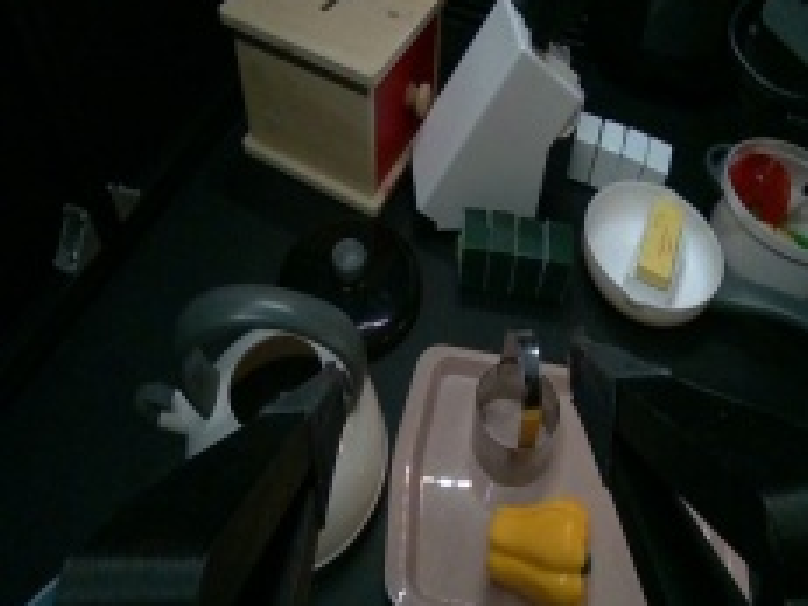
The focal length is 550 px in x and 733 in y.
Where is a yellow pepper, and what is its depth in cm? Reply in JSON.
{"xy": [540, 555], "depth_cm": 28.3}
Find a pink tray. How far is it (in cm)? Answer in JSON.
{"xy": [442, 502], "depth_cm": 33.6}
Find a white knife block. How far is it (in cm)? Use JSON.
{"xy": [491, 134], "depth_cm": 40.4}
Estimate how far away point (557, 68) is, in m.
0.38
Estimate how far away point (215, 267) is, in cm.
42.1
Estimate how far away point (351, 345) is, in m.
0.28
